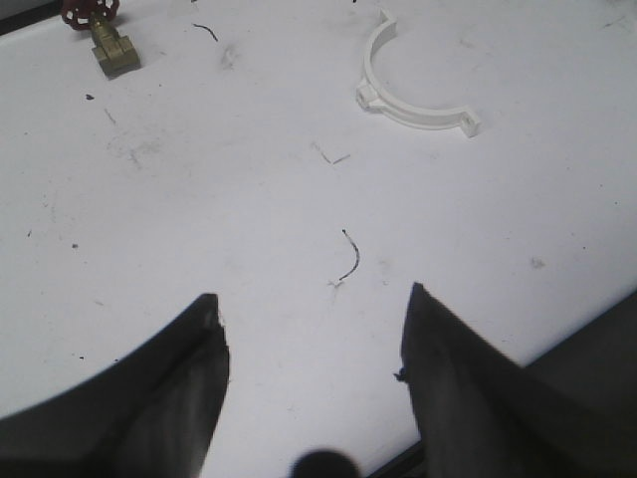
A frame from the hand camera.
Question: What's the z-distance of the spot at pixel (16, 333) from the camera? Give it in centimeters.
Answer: 34.4

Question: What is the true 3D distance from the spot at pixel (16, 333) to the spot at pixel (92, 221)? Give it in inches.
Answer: 3.7

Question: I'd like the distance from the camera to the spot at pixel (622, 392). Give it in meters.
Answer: 0.331

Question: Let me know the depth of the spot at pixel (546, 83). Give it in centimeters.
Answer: 45.0

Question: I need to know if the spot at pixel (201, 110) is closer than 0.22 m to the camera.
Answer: no

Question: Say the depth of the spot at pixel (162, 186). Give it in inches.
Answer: 15.6

